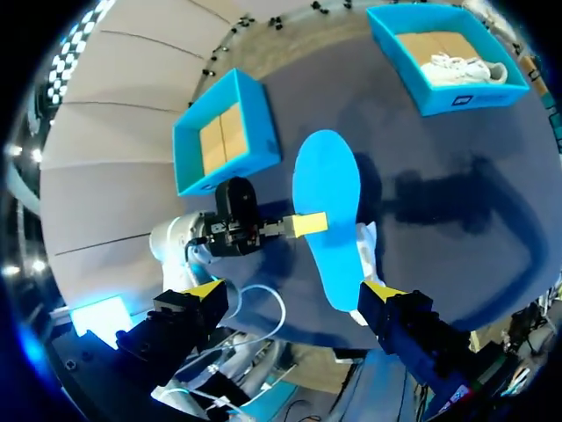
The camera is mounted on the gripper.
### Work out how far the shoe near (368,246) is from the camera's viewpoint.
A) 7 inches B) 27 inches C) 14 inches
C

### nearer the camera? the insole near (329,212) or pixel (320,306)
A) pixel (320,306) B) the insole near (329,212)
B

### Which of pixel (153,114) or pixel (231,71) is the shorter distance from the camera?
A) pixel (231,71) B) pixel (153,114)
A

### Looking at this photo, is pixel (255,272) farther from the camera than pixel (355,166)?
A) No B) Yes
B

